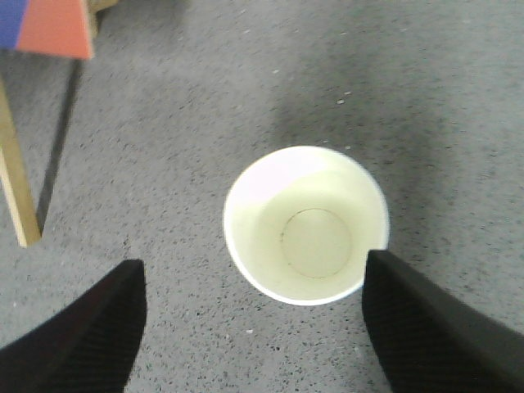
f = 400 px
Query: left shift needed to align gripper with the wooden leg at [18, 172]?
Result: Yes
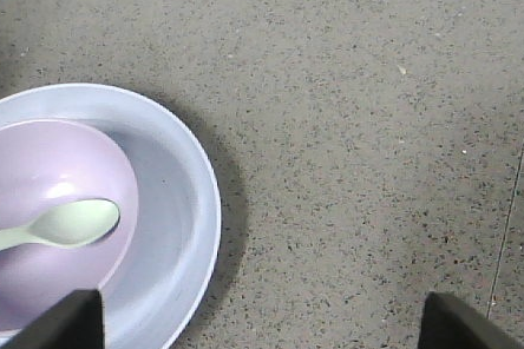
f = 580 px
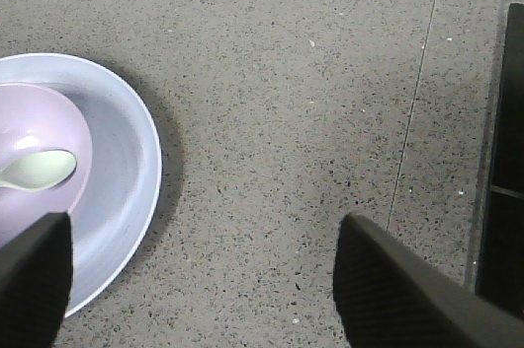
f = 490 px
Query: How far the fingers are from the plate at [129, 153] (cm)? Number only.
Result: 25.9
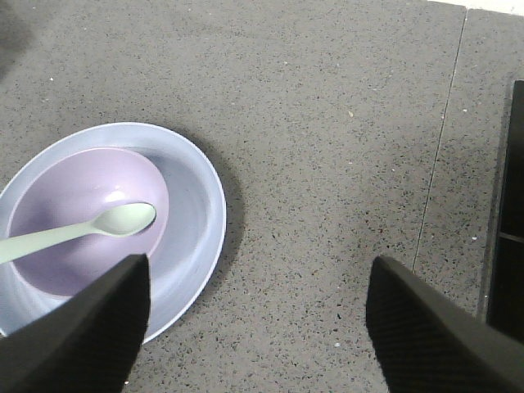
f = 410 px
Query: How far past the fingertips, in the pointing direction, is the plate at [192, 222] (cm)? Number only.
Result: 23.1
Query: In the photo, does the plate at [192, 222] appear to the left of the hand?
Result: Yes
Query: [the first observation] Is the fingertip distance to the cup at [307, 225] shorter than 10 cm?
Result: No
